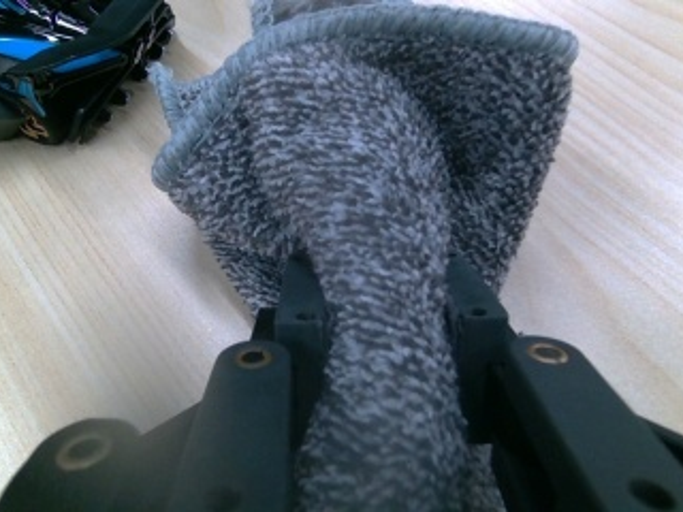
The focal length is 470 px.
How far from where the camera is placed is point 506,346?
0.243 feet

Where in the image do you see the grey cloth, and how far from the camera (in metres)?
(380, 169), 0.084 metres

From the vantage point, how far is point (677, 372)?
0.119 meters

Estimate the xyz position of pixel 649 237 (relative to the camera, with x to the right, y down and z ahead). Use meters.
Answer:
(0.089, -0.005, 0.136)

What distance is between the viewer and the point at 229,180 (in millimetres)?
92

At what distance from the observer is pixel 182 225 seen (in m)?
0.131

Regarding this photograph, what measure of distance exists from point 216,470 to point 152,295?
0.083 m

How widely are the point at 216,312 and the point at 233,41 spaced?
102 millimetres

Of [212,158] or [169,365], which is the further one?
[169,365]

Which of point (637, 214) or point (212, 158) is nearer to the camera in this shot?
point (212, 158)

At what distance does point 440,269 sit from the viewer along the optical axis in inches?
3.31

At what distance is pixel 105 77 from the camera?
0.137 meters

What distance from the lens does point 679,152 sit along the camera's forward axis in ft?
0.492

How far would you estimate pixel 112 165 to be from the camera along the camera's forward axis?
139mm

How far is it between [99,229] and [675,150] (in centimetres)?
17.9

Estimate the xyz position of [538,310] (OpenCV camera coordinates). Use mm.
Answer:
(52, 15, 125)

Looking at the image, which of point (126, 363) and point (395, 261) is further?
point (126, 363)
